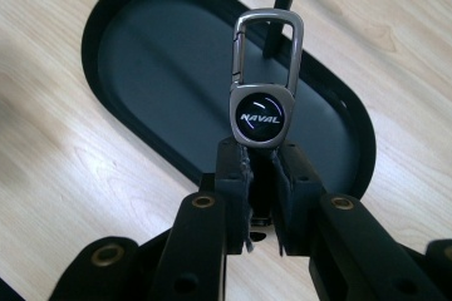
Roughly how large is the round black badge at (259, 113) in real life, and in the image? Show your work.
Physical span ≈ 1.4 cm
Opposite edges: (259, 93), (259, 141)
Apparent span = 141 - 93 = 48 px
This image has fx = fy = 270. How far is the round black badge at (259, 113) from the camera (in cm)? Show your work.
Depth = focal length · physical span / apparent span = 270 · 1.4 / 48 = 7.9 cm
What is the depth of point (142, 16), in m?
0.275
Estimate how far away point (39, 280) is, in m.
0.260
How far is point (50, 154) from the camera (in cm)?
26.8
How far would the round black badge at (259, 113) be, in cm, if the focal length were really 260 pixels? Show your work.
Depth = focal length · physical span / apparent span = 260 · 1.4 / 48 = 7.6 cm
